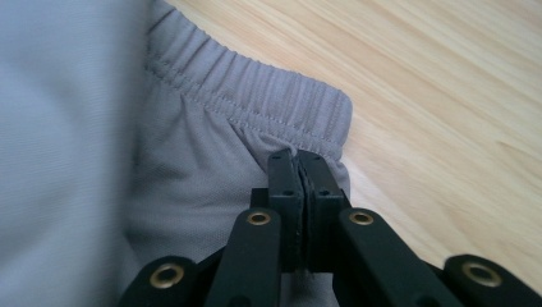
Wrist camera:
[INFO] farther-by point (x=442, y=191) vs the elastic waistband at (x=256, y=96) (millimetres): 24
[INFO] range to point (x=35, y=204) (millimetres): 74
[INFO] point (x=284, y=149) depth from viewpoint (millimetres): 106
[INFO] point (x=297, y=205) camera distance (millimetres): 76
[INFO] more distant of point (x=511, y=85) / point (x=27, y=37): point (x=511, y=85)
